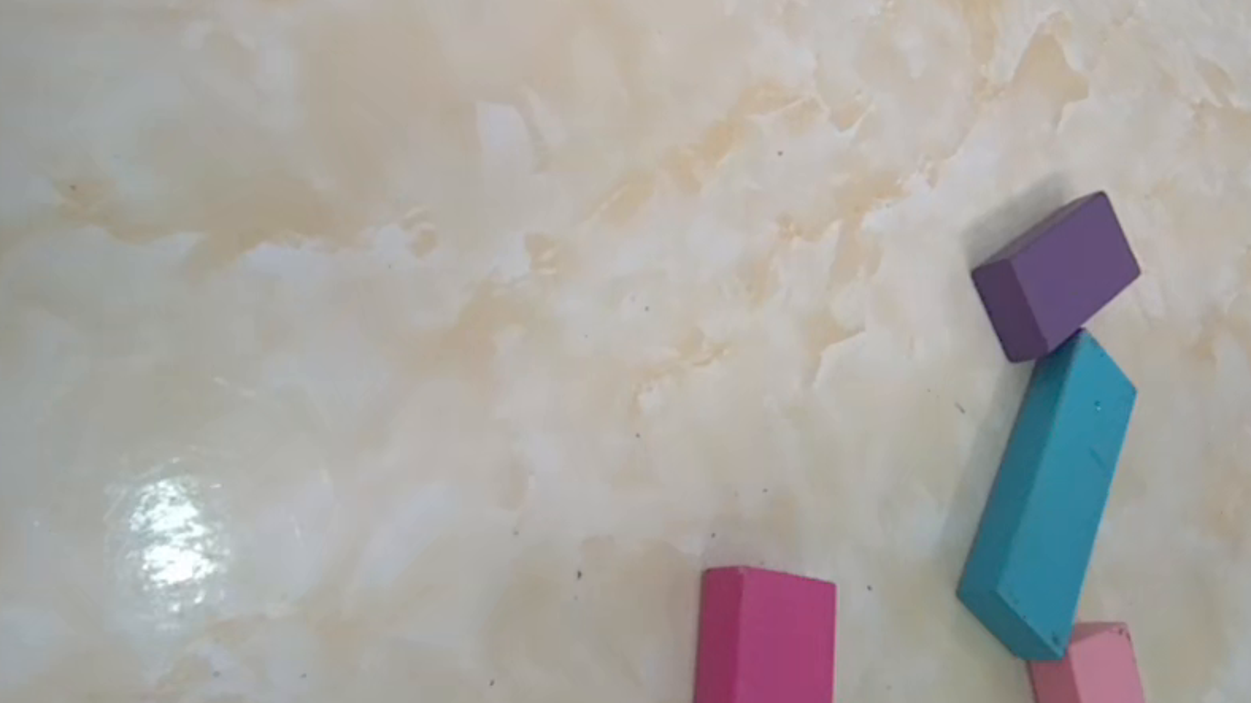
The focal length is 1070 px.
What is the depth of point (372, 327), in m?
0.213
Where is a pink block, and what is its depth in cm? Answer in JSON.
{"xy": [762, 649], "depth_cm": 23.2}
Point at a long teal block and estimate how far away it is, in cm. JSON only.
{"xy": [1059, 464], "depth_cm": 30.0}
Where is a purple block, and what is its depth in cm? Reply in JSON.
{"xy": [1069, 265], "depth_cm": 32.3}
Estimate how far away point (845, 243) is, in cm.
29.3
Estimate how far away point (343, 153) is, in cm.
21.7
